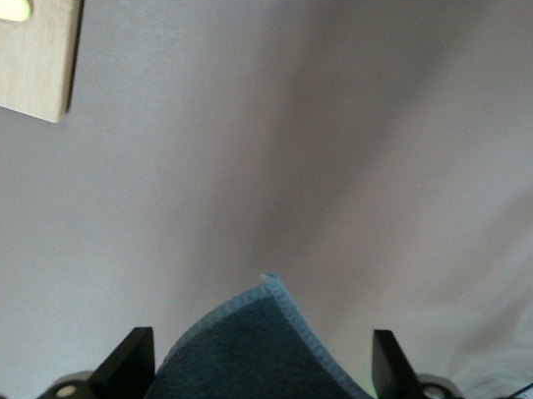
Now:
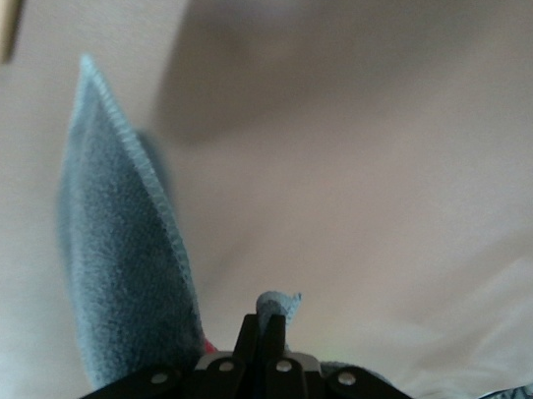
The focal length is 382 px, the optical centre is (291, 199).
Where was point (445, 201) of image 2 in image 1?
[448, 176]
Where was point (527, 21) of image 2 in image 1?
[478, 4]
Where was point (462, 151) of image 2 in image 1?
[451, 127]
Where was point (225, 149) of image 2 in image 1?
[244, 157]
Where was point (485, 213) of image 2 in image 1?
[488, 182]
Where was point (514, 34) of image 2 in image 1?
[470, 18]
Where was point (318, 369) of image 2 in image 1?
on the gripper
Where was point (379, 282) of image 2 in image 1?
[404, 264]
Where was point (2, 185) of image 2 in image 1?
[68, 216]
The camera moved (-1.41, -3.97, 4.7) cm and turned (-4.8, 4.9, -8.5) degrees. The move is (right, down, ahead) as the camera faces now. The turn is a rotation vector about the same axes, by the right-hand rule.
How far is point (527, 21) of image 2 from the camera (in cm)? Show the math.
Same point in image 1: (478, 4)
Lens distortion: small
Corrected for the turn = (478, 4) rotated by (4.8, -4.9, 8.5) degrees = (475, -1)
Disparity in x = 475 - 527 = -52 px
Pixels from centre = 475 - 291 = 184 px
Depth = (focal length × move right - pixels from centre × move ahead) / disparity = (382 × (-1.41) - 184 × 4.7) / (-52) = (-538.62 - 864.8) / (-52) = -1403.42 / (-52) = 27.0 cm
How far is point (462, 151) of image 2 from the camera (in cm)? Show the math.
Same point in image 1: (451, 127)
Lens distortion: small
Corrected for the turn = (451, 127) rotated by (4.8, -4.9, 8.5) degrees = (427, 118)
Disparity in x = 427 - 462 = -35 px
Pixels from centre = 427 - 291 = 136 px
Depth = (focal length × move right - pixels from centre × move ahead) / disparity = (382 × (-1.41) - 136 × 4.7) / (-35) = (-538.62 - 639.2) / (-35) = -1177.82 / (-35) = 33.7 cm
